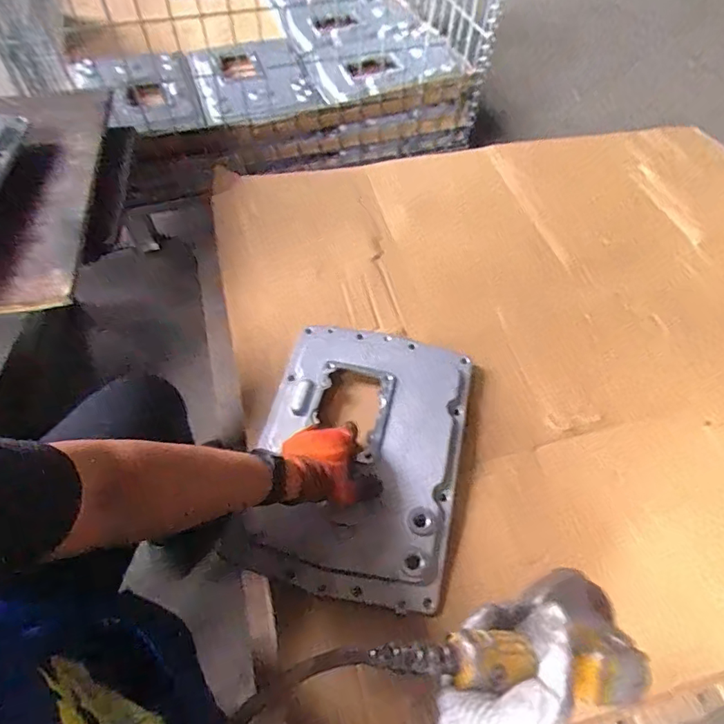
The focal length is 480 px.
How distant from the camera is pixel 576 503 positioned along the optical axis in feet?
2.26

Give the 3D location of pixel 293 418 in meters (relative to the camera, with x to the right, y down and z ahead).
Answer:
(-0.100, 0.083, 0.710)

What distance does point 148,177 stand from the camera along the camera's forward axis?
1206 millimetres

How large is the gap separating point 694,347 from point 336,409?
62.9 centimetres

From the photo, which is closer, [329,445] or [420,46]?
[329,445]

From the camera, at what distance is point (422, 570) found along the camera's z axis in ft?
1.94

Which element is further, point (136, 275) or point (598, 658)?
point (136, 275)

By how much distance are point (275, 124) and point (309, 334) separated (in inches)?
25.92

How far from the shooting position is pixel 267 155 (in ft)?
4.11

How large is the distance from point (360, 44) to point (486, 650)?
1495 millimetres

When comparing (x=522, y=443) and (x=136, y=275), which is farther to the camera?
(x=136, y=275)

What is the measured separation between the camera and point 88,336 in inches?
44.89

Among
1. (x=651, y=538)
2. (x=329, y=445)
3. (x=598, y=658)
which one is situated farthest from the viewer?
(x=651, y=538)

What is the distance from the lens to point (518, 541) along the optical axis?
26.01 inches

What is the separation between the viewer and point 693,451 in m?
0.72

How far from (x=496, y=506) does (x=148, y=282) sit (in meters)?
1.03

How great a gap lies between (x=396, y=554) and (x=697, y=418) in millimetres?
527

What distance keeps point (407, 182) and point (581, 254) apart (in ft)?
1.26

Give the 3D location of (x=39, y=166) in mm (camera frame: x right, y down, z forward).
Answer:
(-479, -291, 717)

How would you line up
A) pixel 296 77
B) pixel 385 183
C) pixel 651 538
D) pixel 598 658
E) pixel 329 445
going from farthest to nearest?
pixel 296 77 > pixel 385 183 > pixel 651 538 > pixel 329 445 > pixel 598 658

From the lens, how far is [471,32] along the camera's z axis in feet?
3.75

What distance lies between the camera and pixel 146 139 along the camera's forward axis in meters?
1.14

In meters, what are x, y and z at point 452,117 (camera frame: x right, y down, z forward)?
(0.242, -0.658, 1.297)
